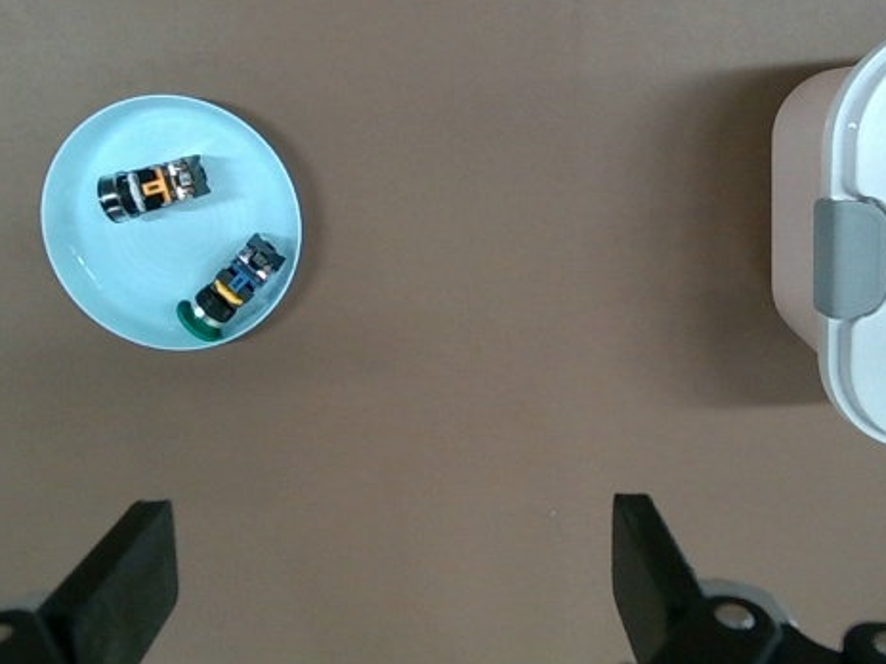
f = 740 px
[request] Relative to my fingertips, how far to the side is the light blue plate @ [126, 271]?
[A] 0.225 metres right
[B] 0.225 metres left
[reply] B
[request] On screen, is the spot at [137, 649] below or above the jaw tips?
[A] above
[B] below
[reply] B
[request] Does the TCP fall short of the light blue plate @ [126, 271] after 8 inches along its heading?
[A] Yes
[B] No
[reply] A
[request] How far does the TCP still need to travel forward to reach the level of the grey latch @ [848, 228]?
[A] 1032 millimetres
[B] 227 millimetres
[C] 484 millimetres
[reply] B
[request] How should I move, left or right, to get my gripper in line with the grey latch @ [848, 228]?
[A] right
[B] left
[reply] A
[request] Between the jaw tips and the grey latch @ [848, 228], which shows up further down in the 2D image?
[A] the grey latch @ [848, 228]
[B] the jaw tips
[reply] B
